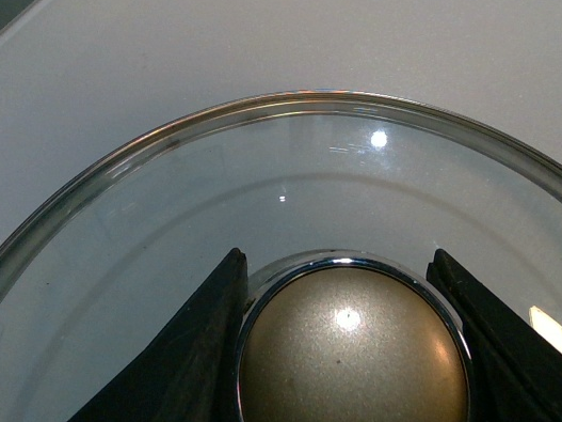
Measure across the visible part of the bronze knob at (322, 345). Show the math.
Real span ≈ 4.0 cm
Edge pixels: (241, 345), (463, 345)
Span in the image = 463 − 241 = 222 px
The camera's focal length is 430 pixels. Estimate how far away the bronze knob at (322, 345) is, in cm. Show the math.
Distance from the camera = focal length × real span ÷ span in the image = 430 × 4.0 ÷ 222 = 7.7 cm
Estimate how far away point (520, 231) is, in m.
0.175
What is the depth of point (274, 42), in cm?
24.6
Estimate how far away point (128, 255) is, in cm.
17.7
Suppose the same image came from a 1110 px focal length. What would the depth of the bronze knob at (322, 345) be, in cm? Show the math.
Distance from the camera = focal length × real span ÷ span in the image = 1110 × 4.0 ÷ 222 = 20.0 cm
